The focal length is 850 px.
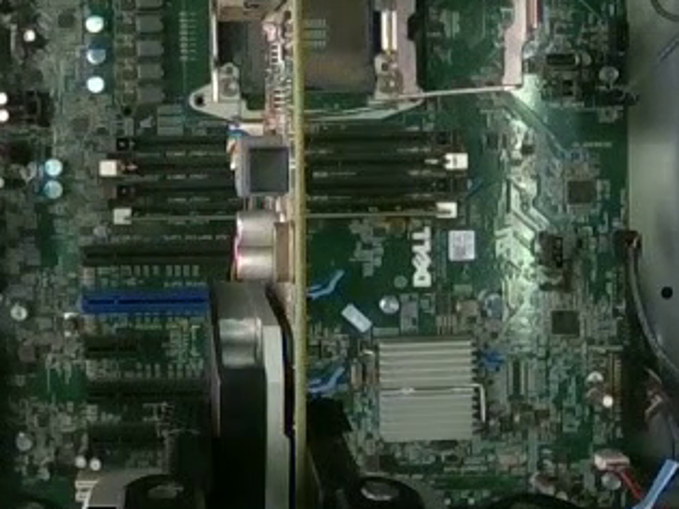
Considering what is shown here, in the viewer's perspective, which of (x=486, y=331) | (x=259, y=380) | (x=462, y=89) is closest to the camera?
(x=259, y=380)

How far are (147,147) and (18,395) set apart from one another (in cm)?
12.7

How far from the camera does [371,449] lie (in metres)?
0.40

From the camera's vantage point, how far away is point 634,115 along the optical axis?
0.41m

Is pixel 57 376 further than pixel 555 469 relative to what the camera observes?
No

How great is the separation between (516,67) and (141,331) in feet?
0.63

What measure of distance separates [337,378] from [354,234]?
0.214ft

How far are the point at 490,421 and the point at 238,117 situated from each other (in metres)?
0.18

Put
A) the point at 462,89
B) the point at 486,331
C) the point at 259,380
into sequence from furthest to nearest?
the point at 486,331
the point at 462,89
the point at 259,380

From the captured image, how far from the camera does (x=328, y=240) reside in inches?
15.14

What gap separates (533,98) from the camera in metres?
0.39

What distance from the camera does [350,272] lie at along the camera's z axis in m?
0.39

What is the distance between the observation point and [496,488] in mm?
410

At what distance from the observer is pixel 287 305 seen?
151mm

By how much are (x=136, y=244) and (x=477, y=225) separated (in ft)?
0.50

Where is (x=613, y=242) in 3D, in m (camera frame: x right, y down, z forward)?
(0.121, -0.006, 0.404)

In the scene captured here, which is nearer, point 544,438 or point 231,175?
point 231,175

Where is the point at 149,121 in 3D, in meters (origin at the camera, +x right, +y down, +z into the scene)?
(-0.084, -0.059, 0.366)

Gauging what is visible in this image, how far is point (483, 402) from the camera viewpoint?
39.8 cm

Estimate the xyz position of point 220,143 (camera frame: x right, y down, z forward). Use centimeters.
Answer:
(-5.3, -4.9, 37.1)

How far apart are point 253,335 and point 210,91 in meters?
0.25

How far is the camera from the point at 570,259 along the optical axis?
15.82 inches

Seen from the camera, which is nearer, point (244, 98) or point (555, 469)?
point (244, 98)
